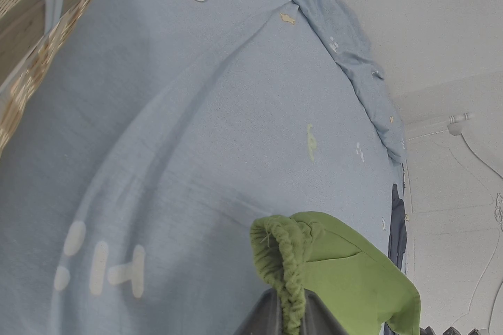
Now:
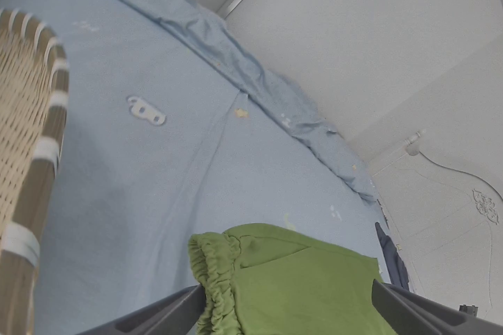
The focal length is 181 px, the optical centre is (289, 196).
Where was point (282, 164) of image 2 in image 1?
[318, 80]
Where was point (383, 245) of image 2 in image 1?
[394, 206]
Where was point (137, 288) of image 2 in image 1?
[132, 127]
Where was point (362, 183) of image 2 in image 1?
[394, 139]
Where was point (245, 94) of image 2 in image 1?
[296, 5]
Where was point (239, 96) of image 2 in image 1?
[289, 5]
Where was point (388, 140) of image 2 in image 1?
[433, 111]
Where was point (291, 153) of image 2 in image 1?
[330, 75]
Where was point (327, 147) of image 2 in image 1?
[369, 87]
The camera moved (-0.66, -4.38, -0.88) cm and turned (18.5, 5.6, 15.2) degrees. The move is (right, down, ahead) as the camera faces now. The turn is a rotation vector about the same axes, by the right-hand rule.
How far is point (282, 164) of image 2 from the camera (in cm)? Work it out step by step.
In image 1: (318, 80)
Lens distortion: too large to triangulate
Depth ≈ 33.7 cm
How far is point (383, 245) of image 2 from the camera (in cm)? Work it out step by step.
In image 1: (394, 206)
Lens distortion: too large to triangulate
Depth ≈ 61.6 cm
